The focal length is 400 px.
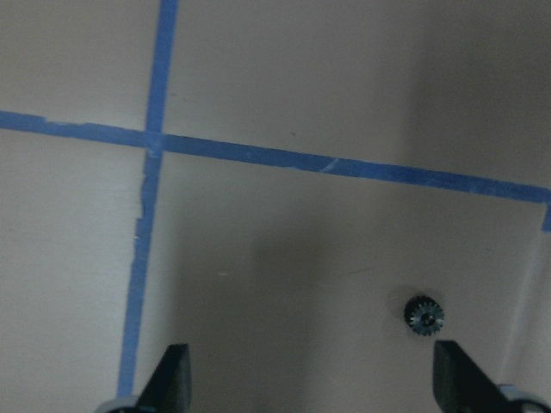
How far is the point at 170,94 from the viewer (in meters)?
0.213

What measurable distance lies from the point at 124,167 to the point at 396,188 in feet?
0.495

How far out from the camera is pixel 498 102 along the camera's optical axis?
8.51 inches

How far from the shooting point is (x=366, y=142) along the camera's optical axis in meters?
0.218

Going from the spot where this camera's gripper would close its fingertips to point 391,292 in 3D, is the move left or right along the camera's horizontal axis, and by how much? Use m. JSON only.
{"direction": "right", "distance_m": 0.053}

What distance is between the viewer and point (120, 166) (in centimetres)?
21.8

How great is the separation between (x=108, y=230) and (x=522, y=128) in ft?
0.777

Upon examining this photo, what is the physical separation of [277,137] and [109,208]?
4.00 inches

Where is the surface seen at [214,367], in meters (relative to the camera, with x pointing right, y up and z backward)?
(-0.038, -0.097, -0.237)

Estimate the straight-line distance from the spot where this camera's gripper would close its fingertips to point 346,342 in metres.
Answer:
0.084

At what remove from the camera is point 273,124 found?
0.216 meters

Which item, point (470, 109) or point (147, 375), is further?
point (147, 375)

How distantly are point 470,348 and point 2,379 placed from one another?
28.1 centimetres

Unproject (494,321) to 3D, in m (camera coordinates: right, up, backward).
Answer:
(0.128, -0.069, -0.236)

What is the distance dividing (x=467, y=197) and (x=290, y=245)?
0.338 feet

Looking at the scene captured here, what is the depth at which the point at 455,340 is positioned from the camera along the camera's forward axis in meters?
0.237

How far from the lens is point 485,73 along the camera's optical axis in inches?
8.41

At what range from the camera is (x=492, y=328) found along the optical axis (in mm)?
236

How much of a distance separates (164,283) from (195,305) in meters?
0.022

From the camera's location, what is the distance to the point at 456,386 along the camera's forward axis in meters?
0.126

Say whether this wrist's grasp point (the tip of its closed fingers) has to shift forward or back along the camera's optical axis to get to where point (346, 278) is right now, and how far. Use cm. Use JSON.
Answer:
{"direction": "forward", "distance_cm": 7.0}

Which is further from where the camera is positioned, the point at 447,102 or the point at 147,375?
the point at 147,375

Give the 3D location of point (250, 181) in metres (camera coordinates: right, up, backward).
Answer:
(-0.016, 0.013, -0.221)

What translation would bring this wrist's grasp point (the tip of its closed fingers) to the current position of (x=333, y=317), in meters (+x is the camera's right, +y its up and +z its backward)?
(0.020, -0.007, -0.073)

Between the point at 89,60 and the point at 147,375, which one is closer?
the point at 89,60
